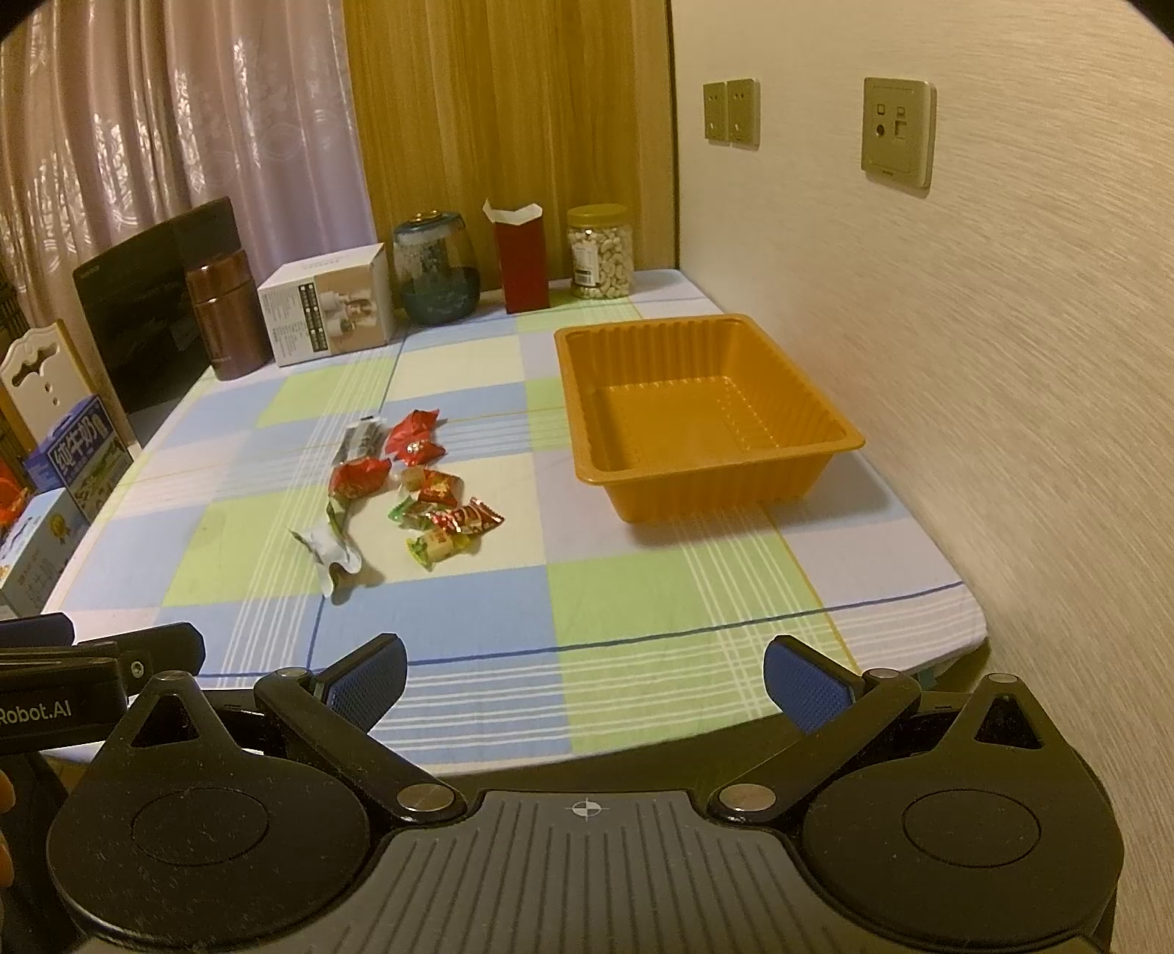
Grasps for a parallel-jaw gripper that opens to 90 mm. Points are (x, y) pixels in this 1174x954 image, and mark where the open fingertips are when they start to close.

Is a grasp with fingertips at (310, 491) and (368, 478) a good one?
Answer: No

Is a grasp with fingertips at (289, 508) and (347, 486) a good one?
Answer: No

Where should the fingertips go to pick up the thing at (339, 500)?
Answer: [[308, 522], [358, 513]]

